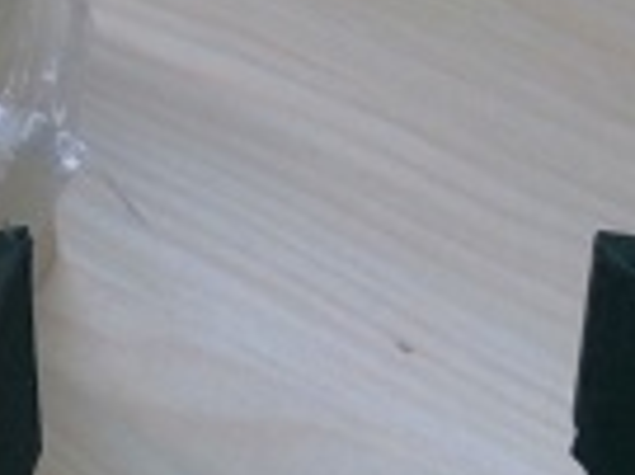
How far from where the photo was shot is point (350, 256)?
293 millimetres

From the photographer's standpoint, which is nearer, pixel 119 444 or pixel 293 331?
pixel 119 444

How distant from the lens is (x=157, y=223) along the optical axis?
29.3 cm

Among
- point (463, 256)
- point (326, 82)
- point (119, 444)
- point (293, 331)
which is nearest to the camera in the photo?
point (119, 444)

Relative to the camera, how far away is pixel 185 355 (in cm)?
27.0

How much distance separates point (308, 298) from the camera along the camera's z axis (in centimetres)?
28.3

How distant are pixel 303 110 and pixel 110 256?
3.16 inches

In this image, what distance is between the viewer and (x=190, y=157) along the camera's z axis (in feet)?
1.011

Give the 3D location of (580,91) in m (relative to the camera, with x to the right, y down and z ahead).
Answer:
(0.084, -0.047, 0.340)

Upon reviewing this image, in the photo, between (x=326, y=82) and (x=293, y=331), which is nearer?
(x=293, y=331)

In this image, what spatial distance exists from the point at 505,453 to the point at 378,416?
3.3cm

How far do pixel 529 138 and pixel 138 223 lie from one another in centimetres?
12.5

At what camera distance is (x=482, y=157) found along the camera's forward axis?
32.0cm

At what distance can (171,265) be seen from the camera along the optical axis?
285mm

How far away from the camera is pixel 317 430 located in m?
0.262

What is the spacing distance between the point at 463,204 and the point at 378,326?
5.1 cm

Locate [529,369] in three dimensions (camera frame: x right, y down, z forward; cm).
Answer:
(5.6, 3.5, 27.9)

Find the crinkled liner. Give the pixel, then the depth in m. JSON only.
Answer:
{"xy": [11, 115], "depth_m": 0.192}
